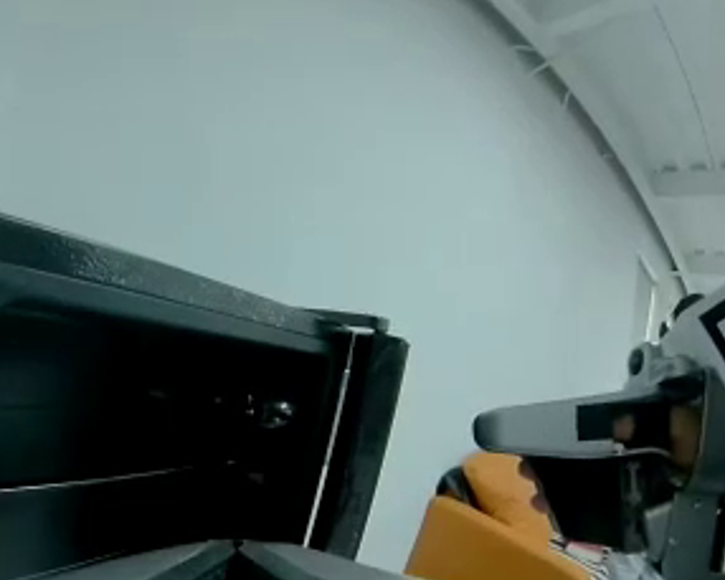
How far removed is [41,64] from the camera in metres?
0.626

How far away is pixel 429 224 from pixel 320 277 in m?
0.520

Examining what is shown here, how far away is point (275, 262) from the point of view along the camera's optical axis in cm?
105.1

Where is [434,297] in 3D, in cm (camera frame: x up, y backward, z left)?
(-2.6, -147.3, -26.7)

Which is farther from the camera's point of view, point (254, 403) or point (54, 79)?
point (54, 79)

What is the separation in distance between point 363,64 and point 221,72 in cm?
53.5

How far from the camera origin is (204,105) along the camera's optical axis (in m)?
0.915

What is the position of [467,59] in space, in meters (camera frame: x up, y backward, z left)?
(1.014, -1.676, -0.508)

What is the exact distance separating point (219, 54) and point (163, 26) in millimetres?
168

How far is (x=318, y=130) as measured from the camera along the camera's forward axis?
1151 mm

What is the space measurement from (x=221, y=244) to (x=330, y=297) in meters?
0.376

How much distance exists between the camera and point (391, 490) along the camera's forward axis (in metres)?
1.368

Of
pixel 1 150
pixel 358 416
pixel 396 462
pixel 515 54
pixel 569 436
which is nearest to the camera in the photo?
pixel 569 436

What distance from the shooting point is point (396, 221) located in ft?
4.419

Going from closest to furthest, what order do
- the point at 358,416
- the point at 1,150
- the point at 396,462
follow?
the point at 358,416 → the point at 1,150 → the point at 396,462

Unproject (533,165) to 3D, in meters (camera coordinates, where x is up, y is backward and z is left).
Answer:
(0.623, -1.977, -0.874)

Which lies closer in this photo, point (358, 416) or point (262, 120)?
point (358, 416)

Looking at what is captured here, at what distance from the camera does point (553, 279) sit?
2101 millimetres

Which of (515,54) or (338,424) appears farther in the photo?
(515,54)

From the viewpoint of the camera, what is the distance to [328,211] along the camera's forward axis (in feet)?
3.832

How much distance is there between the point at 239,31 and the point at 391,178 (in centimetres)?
66.2

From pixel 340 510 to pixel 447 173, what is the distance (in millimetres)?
1391

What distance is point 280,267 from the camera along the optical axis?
1.061 m
